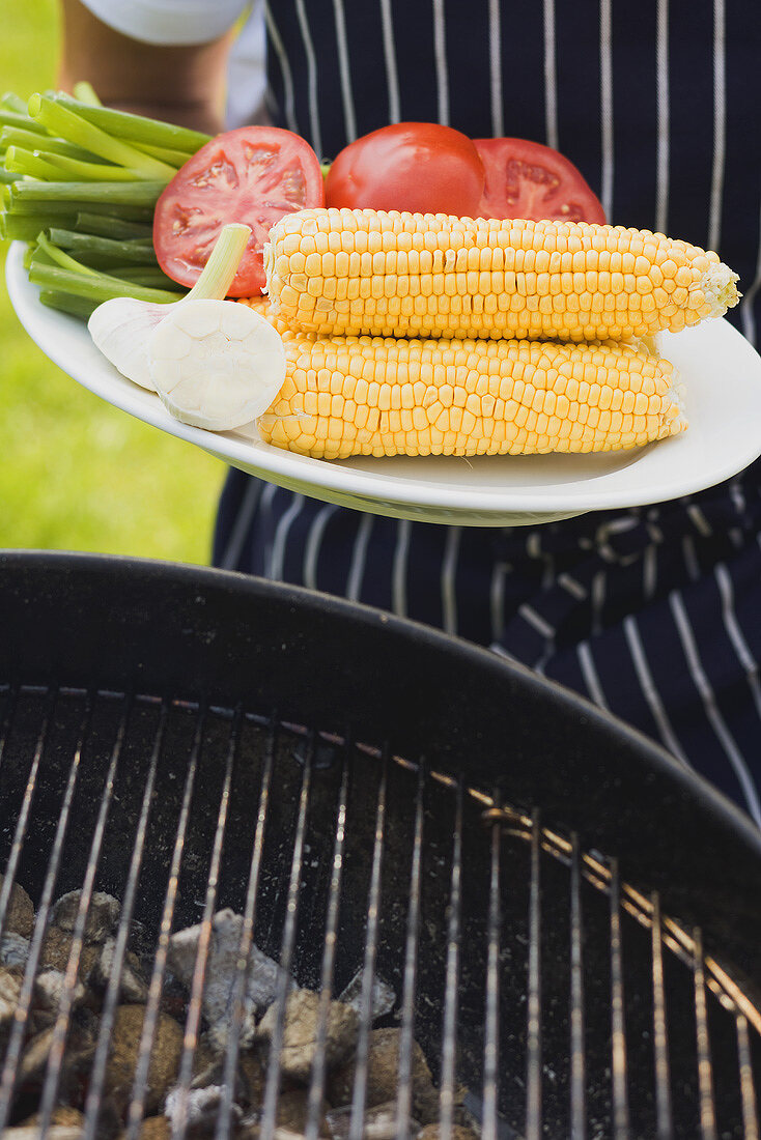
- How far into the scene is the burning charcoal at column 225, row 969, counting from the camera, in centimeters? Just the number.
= 57.4
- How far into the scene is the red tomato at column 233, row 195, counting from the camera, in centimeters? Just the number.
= 64.3
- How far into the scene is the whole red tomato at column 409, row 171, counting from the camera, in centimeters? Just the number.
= 61.0
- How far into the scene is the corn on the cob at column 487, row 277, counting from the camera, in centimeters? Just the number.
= 58.2
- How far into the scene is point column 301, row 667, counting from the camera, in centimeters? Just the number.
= 59.3
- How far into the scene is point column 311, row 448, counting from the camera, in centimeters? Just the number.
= 57.1
